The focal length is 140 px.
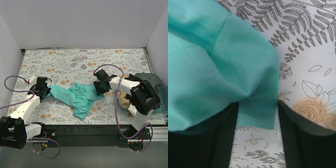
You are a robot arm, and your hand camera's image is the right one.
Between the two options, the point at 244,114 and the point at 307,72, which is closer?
the point at 307,72

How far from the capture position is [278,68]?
12.9 centimetres

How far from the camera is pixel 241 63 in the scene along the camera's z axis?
11.8cm

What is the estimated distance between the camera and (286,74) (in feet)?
0.44

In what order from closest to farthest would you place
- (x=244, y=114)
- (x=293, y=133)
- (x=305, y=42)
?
1. (x=293, y=133)
2. (x=305, y=42)
3. (x=244, y=114)

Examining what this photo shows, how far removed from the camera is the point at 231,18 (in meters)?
0.11

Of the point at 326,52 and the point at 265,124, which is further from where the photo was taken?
the point at 265,124

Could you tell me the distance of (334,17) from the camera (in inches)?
4.26

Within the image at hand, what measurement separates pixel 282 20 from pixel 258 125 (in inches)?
4.50

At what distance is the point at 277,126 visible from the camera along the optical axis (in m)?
0.17

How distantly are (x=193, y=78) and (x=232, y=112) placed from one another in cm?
4.1

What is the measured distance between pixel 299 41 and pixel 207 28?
7.9 centimetres

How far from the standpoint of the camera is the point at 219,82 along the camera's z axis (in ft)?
0.36

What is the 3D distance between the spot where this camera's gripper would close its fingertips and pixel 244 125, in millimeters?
35

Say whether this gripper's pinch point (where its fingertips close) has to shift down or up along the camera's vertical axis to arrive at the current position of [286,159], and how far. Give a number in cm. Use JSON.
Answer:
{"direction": "down", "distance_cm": 3.5}

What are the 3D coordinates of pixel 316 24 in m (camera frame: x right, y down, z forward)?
(0.054, -0.050, 0.111)

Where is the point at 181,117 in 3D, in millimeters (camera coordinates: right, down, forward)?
(-57, 27, 113)

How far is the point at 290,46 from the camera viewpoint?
0.12 metres

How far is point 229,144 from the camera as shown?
0.335ft

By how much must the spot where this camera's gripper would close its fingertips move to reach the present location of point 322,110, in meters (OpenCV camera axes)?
(0.073, 0.008, 0.000)

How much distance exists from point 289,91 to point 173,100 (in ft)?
0.34

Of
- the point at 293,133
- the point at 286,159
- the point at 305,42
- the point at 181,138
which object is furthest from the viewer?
the point at 305,42

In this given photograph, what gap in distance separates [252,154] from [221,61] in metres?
0.14

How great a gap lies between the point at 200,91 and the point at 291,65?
3.29 inches

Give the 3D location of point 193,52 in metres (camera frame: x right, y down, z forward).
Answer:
(-0.042, -0.022, 0.099)

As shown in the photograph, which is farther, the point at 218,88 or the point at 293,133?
the point at 218,88

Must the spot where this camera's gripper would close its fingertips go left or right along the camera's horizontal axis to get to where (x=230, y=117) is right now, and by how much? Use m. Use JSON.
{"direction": "left", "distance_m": 0.023}
